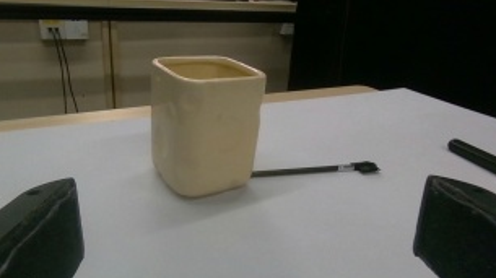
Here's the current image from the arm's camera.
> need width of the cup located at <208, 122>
The cup located at <208, 122> is roughly 97 millimeters across.
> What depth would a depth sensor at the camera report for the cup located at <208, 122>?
Looking through the camera, the cup located at <208, 122> is about 280 millimeters away.
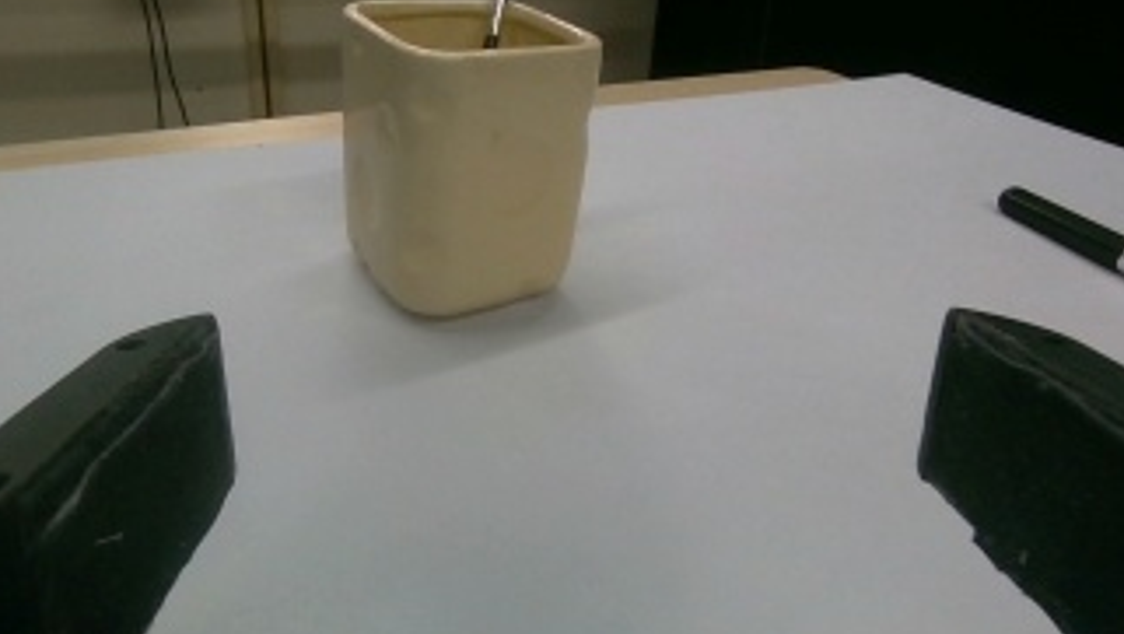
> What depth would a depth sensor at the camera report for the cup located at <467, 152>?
Looking through the camera, the cup located at <467, 152> is about 267 millimeters away.
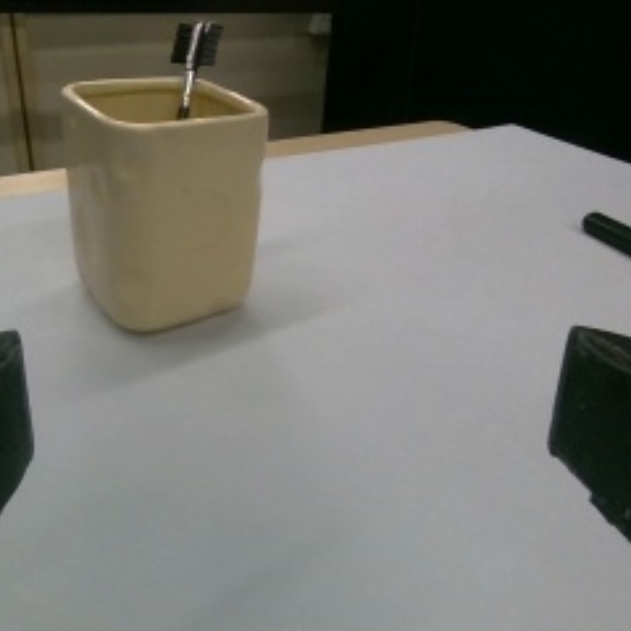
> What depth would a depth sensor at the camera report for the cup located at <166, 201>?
Looking through the camera, the cup located at <166, 201> is about 252 millimeters away.
